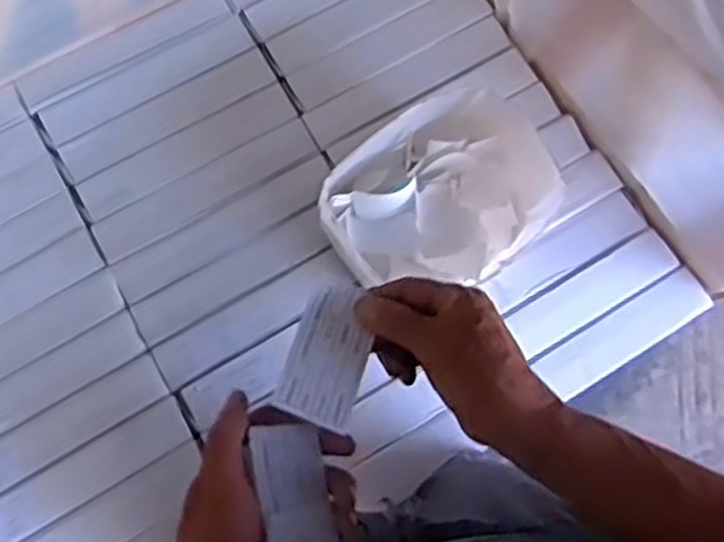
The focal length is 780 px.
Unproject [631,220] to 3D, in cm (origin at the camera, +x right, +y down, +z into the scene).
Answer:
(35.0, -7.3, 107.8)

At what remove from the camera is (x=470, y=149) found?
0.96 m

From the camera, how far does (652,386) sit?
5.104 ft

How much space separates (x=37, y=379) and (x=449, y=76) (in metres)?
0.69

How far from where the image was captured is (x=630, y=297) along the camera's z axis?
3.451 feet

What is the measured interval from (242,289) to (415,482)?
0.31 meters

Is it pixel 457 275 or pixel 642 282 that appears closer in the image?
pixel 457 275

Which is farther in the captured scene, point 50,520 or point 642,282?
point 642,282

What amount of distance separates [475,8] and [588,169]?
27.6cm

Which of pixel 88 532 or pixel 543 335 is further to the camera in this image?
pixel 543 335

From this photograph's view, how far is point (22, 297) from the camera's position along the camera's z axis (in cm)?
95.5

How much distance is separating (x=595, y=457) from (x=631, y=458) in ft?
0.06

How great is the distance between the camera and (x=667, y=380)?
5.127 feet

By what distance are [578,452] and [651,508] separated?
0.145ft

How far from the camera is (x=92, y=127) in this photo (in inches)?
40.19

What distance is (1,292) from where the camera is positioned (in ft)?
3.14

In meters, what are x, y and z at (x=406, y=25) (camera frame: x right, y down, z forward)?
(0.063, -0.358, 1.106)

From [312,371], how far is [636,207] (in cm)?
72.4

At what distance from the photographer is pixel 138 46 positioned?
1045 millimetres

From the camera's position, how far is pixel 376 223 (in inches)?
36.15

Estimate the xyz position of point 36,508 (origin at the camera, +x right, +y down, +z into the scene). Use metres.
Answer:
(-0.389, 0.279, 0.925)
